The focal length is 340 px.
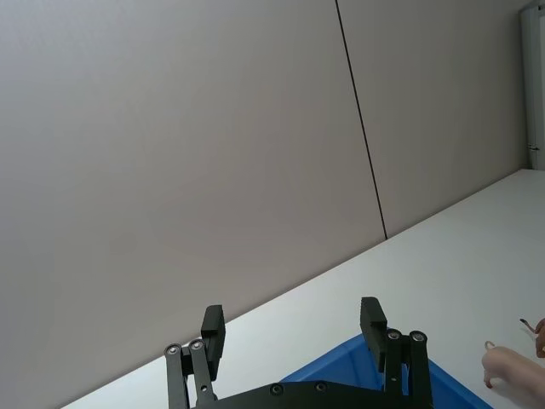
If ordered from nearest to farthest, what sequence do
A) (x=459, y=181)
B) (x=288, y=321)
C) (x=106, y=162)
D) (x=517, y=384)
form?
1. (x=517, y=384)
2. (x=106, y=162)
3. (x=288, y=321)
4. (x=459, y=181)

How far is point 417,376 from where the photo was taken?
13.8 centimetres

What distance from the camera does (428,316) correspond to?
461mm

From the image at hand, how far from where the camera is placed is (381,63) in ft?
1.99

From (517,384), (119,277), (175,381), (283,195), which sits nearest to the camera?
(175,381)

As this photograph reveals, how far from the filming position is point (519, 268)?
0.50 m

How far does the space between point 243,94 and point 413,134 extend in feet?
1.16

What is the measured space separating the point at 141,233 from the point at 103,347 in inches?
7.19

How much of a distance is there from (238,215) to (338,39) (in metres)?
0.34

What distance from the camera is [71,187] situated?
45.1 cm

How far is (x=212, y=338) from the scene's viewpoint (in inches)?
6.27

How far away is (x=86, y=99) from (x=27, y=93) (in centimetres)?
6.5

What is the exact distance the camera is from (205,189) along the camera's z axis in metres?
0.52

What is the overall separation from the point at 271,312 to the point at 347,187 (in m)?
0.26

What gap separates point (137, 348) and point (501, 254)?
60.2cm

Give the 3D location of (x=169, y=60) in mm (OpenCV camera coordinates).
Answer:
(-148, -197, 474)

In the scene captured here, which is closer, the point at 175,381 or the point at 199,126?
the point at 175,381

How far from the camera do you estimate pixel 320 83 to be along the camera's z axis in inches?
22.36

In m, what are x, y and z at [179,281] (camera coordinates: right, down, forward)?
(-0.150, 0.129, 0.530)

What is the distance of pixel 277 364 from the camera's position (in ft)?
1.49

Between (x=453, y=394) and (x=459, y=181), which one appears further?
(x=459, y=181)

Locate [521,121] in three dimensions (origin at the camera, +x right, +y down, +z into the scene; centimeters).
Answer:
(57.0, -18.0, 76.4)

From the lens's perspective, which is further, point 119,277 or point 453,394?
point 119,277
